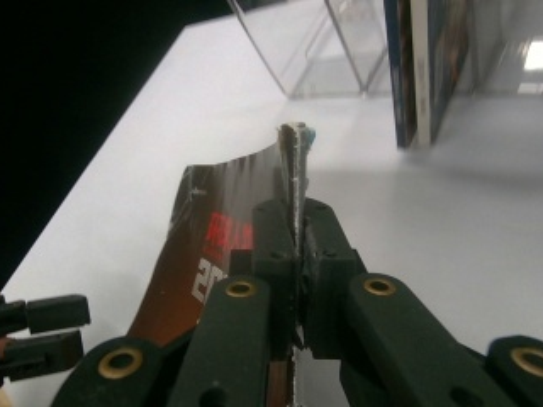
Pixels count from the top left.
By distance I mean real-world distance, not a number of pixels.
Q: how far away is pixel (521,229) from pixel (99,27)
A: 138.7 cm
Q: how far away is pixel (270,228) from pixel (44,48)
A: 131.3 cm
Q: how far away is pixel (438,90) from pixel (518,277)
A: 10.7 cm
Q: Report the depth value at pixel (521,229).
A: 18.8 cm
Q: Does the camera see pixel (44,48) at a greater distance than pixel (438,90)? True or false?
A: True
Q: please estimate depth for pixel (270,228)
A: 9.3 cm
